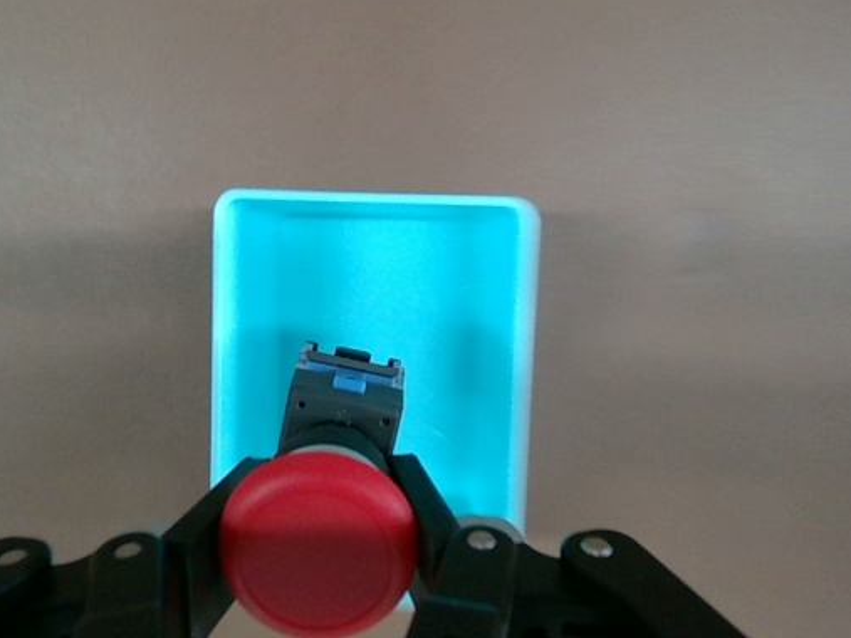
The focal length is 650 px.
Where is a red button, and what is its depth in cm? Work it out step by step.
Pixel: (319, 529)
Endpoints: (220, 543), (415, 543)
Size in pixels = 415 - 220 = 195 px
Physical size ≈ 3.7 cm
Distance = focal length × physical size / size in pixels = 650 × 3.7 / 195 = 12.3 cm
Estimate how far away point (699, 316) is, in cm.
28.2
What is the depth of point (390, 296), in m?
0.288
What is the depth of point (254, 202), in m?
0.229
